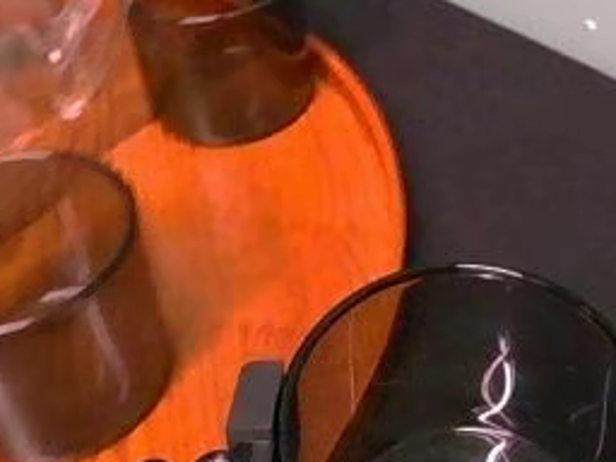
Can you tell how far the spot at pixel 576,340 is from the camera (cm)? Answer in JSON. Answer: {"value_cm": 18}
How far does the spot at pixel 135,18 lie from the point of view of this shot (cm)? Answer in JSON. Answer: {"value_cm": 34}
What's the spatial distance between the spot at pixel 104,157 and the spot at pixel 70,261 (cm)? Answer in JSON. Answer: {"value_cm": 8}
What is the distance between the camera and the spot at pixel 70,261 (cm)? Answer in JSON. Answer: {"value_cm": 30}
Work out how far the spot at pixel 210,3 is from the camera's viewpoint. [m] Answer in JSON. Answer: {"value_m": 0.38}
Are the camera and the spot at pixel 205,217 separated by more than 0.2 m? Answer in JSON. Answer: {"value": true}
